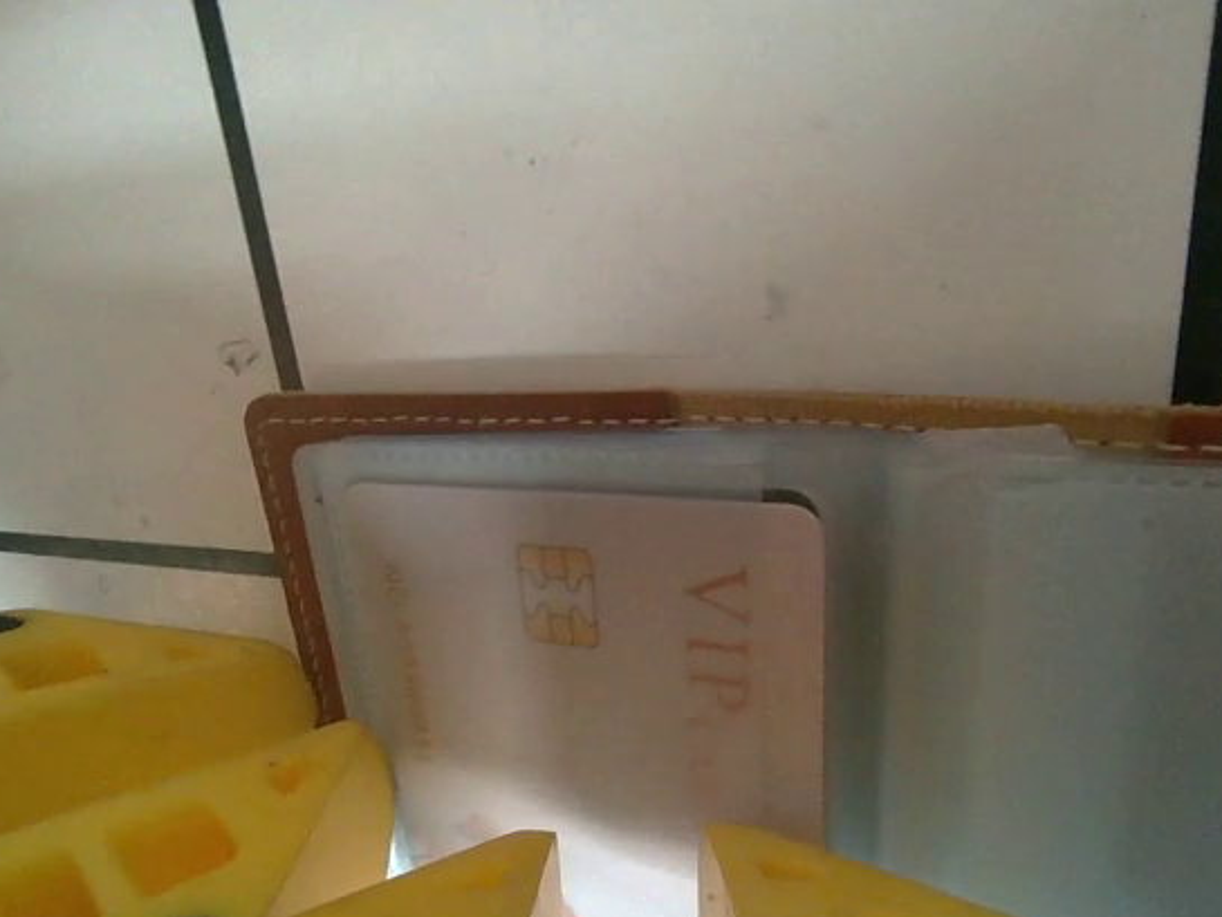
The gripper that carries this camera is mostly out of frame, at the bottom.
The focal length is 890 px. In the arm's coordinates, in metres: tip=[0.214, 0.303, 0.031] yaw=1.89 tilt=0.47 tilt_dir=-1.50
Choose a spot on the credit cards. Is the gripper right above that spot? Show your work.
Credit cards: at (611, 651)
Going straight down, the gripper lands at: (657, 833)
Error right in the image ≈ -0.004 m
Error up in the image ≈ 0.022 m
Image right, in the arm's axes = (cos(yaw), sin(yaw)) = (cos(1.89), sin(1.89)) = (-0.314, 0.949)
Image up, in the arm's axes = (-sin(yaw), cos(yaw)) = (-0.949, -0.314)
Move = error right * image right + error up * image up = -0.004 * (-0.314, 0.949) + 0.022 * (-0.949, -0.314) = (-0.020, -0.011) m
Goal = tip + move = (0.214, 0.303) + (-0.020, -0.011) = (0.194, 0.292) m
Length of the move = sqrt((-0.020)^2 + (-0.011)^2) = 0.023 m
Lined up (within 0.02 m)? 0.023 >= 0.02, so no
